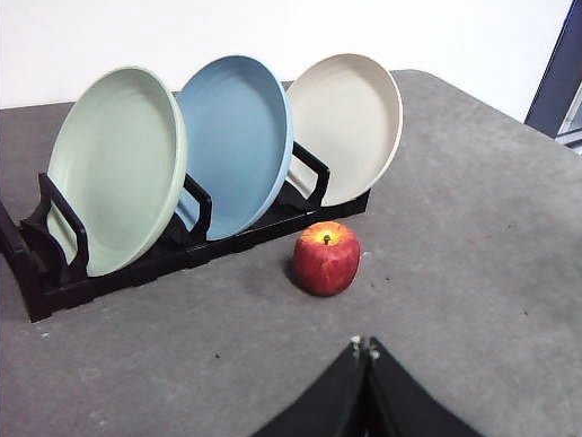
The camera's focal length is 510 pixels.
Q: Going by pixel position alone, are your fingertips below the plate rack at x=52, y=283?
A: yes
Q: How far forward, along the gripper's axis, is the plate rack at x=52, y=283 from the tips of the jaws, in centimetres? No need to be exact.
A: about 30 centimetres
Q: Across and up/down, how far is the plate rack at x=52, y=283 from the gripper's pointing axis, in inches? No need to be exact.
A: left by 11 inches, then down by 5 inches
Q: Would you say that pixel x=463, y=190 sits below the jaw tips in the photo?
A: no
